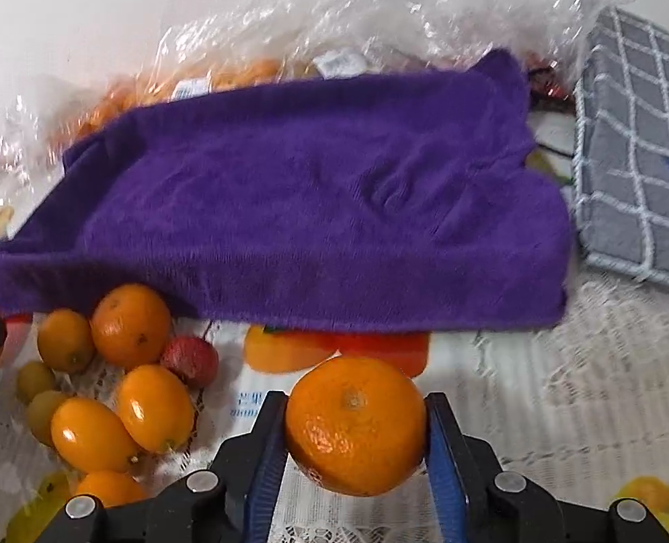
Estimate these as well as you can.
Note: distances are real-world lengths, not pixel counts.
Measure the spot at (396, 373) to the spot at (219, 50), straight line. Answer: ~41.1 centimetres.
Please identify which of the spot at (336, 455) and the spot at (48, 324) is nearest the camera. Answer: The spot at (336, 455).
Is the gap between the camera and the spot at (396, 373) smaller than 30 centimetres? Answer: Yep.
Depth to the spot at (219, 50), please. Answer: ~39.0 centimetres.
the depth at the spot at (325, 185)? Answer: ~25.5 centimetres.
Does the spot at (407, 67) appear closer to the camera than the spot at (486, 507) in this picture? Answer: Nope.
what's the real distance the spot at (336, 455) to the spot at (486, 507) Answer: ~4.2 centimetres.
